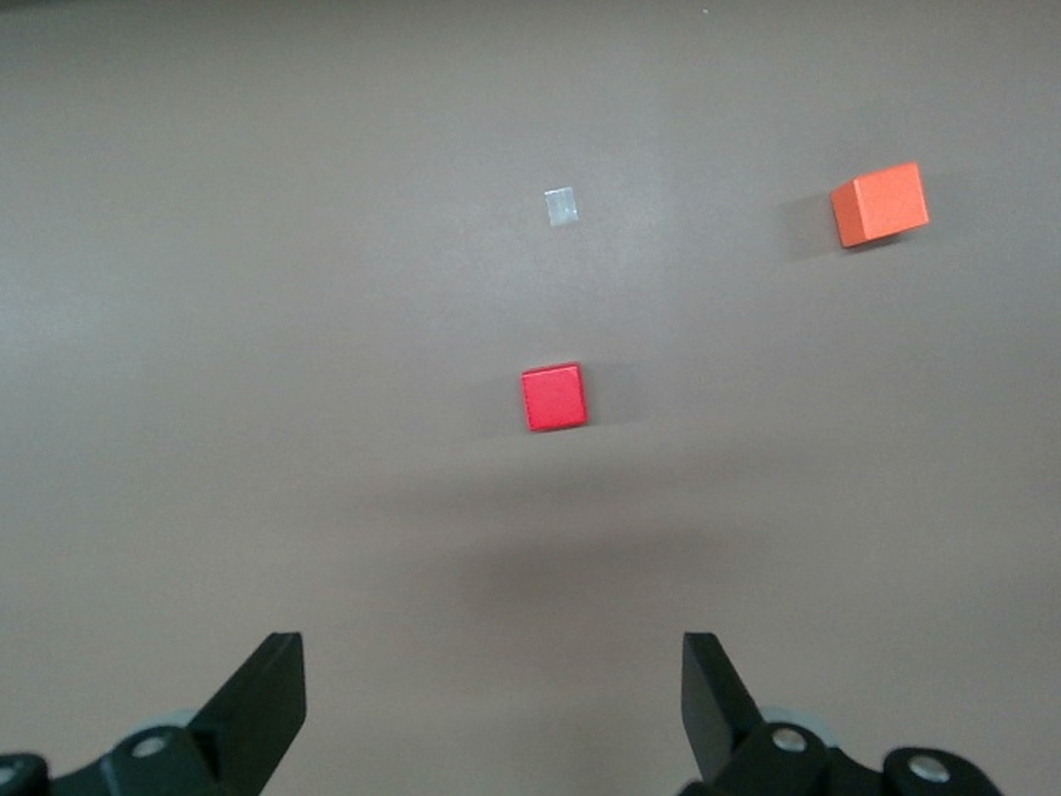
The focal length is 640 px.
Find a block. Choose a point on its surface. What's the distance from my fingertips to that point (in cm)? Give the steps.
Where the fingertips would meet: pixel (495, 648), depth ≈ 16.4 cm
Block: pixel (882, 203), depth ≈ 50.7 cm
Forward = object depth - fingertip depth = 50.7 - 16.4 = 34.3 cm
Right of the fingertips ≈ 28.6 cm
Down from the fingertips ≈ -22.3 cm
Total distance = sqrt(forward^2 + right^2 + down^2) = sqrt(34.3^2 + 28.6^2 + (-22.3)^2) = 49.9 cm
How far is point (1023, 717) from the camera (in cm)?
57.8
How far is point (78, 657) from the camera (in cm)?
63.6
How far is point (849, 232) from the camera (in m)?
0.530
